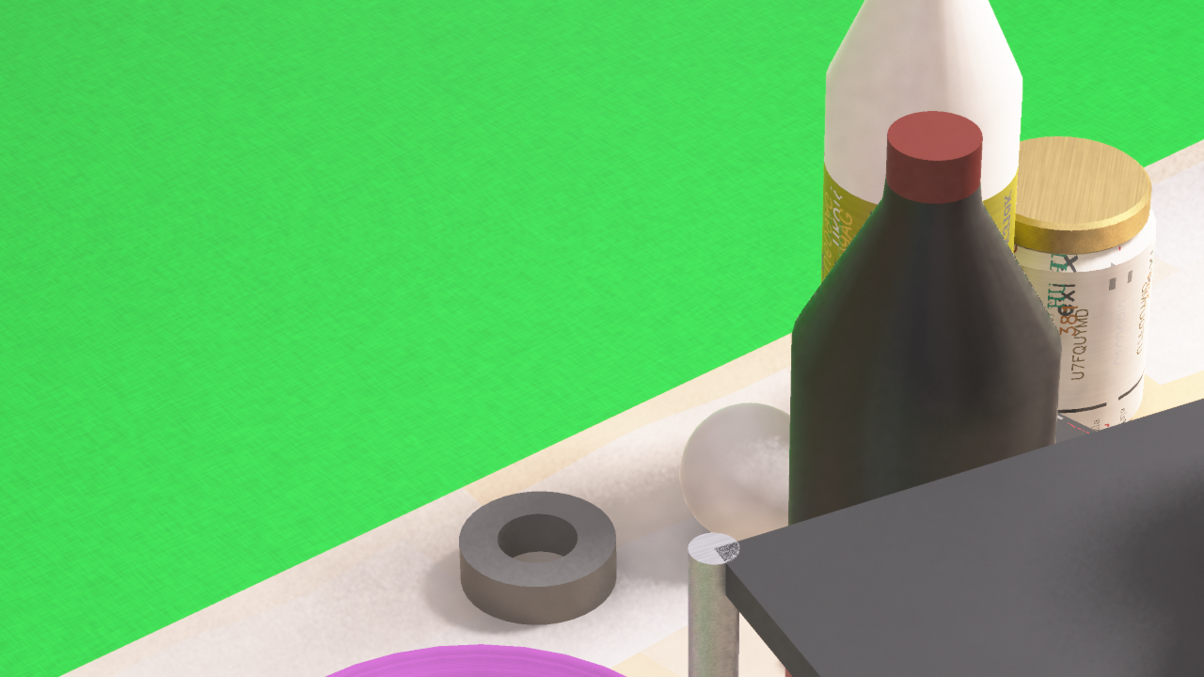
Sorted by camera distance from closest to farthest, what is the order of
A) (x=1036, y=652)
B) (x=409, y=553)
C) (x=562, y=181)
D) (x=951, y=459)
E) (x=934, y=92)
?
(x=1036, y=652) → (x=951, y=459) → (x=934, y=92) → (x=409, y=553) → (x=562, y=181)

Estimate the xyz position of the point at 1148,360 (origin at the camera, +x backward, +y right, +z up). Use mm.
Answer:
(-1627, 235, -10)

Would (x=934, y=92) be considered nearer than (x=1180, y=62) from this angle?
Yes

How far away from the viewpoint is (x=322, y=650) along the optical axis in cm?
147.2

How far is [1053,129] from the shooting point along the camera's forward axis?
3401mm

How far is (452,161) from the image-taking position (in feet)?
11.056

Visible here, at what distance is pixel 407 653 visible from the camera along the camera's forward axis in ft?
4.697

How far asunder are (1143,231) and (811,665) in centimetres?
49.6

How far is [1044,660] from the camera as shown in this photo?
3.575ft

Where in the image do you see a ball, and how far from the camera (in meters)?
(738, 470), 1.488 meters

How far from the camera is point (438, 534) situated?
1.532 metres

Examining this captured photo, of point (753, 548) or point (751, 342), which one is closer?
point (753, 548)

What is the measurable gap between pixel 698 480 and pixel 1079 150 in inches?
8.54

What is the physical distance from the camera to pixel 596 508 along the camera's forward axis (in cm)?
151.4

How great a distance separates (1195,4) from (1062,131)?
0.273 meters

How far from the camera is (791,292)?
3188mm

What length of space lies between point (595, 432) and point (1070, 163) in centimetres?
22.8

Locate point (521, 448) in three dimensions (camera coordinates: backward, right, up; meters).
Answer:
(-3.009, -0.064, -0.088)
